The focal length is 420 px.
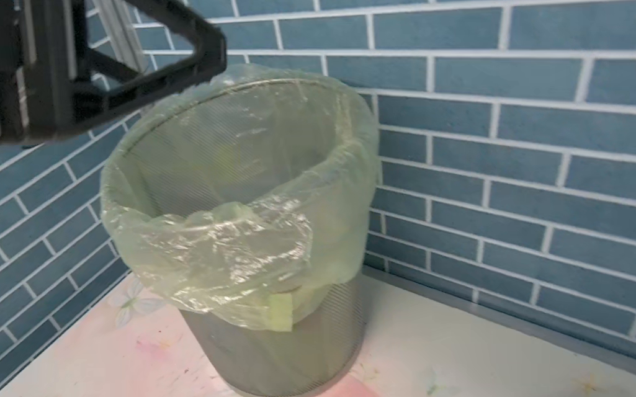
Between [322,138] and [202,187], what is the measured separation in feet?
0.566

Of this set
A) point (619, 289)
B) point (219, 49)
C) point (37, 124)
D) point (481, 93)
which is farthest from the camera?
point (619, 289)

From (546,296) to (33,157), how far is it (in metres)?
0.728

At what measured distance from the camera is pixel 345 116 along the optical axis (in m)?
0.434

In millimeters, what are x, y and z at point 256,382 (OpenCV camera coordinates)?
(-73, 202, 471)

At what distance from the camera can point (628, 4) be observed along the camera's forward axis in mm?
364

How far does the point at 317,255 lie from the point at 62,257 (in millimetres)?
572

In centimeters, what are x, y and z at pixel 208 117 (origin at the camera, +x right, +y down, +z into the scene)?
(-14.0, -9.4, 52.2)

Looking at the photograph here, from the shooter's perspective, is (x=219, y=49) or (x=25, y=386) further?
(x=25, y=386)

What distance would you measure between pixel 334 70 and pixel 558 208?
0.892 feet

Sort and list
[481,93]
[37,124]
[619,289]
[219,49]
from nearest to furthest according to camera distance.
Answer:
[37,124] → [219,49] → [481,93] → [619,289]

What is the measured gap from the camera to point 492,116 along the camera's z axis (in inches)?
18.03

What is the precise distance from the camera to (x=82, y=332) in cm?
62.3

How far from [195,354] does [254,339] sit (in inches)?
7.86

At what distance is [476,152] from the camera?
487mm

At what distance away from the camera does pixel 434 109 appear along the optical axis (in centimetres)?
48.5

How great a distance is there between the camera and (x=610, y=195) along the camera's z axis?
1.447ft

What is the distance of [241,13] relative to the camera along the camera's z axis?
0.554 m

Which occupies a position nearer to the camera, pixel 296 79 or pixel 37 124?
pixel 37 124

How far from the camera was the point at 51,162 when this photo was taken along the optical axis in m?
0.621

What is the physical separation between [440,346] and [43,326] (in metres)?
0.637

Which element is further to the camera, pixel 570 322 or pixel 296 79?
pixel 570 322

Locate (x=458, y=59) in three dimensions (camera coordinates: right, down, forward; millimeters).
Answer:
(129, -122, 445)
